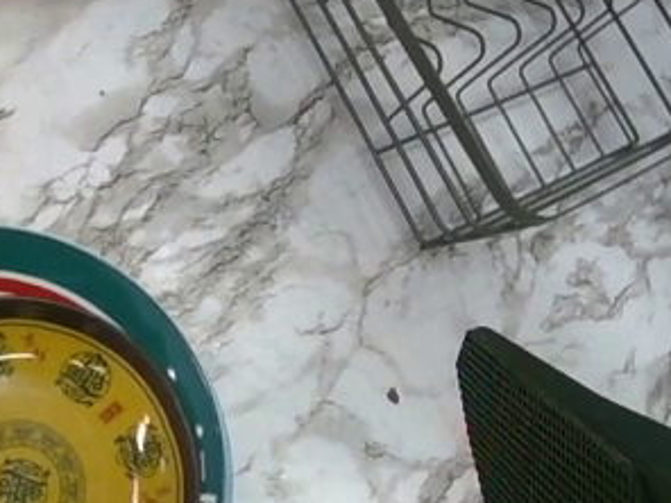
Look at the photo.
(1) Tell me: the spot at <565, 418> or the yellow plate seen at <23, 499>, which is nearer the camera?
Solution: spot at <565, 418>
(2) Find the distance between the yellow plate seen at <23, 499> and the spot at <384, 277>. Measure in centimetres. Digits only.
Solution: 24.6
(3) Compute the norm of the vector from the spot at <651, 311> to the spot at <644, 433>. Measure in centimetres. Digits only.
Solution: 54.4
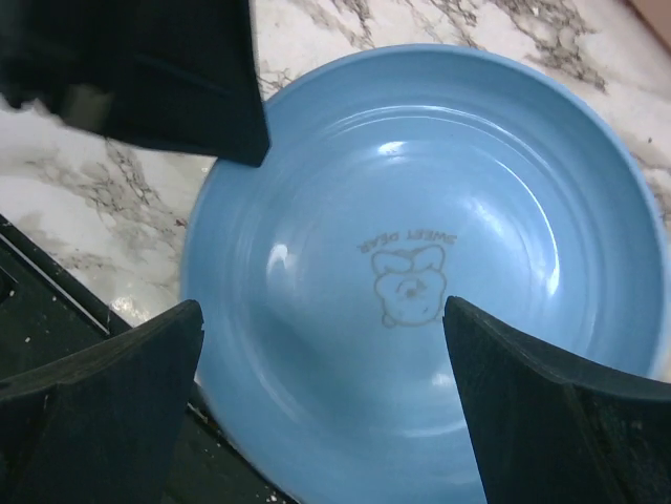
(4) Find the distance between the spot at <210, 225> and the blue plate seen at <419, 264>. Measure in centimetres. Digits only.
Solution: 9.6
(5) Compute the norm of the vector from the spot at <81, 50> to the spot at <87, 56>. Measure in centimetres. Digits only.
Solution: 0.3
